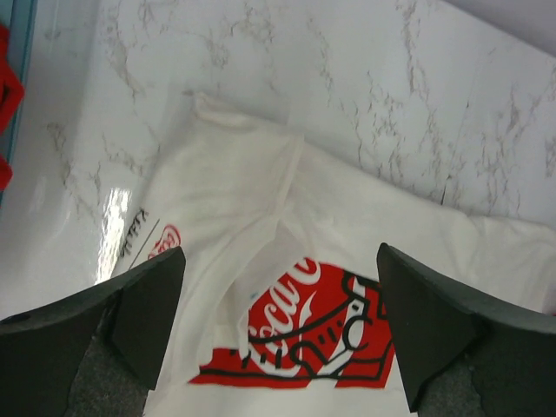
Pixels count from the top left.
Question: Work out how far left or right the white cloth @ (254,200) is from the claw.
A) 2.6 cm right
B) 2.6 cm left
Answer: B

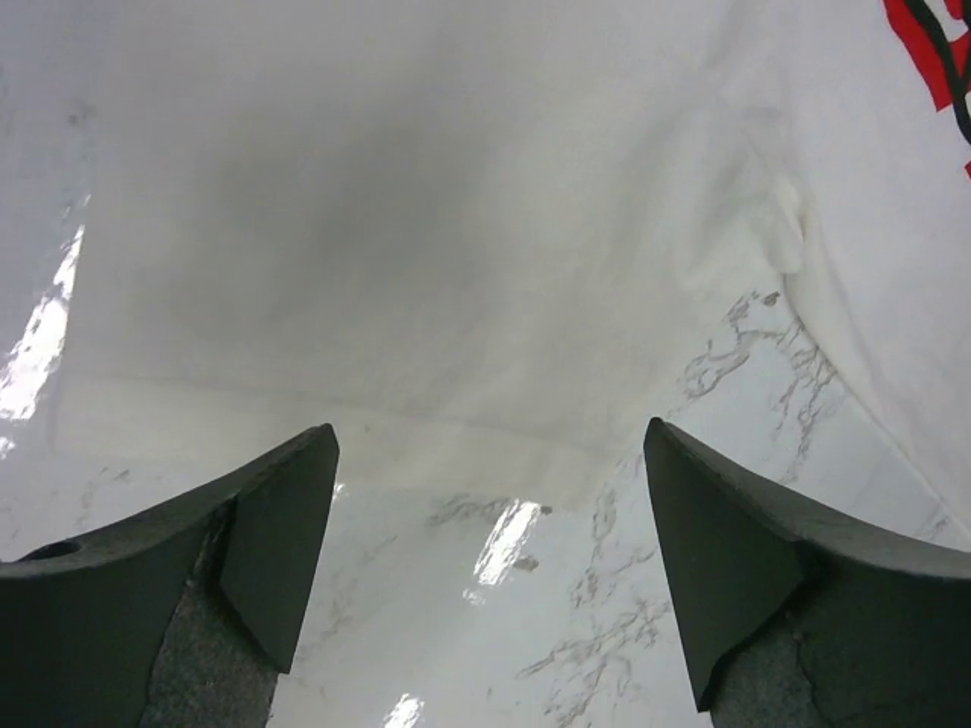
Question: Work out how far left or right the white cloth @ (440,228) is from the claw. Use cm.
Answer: 1.5 cm left.

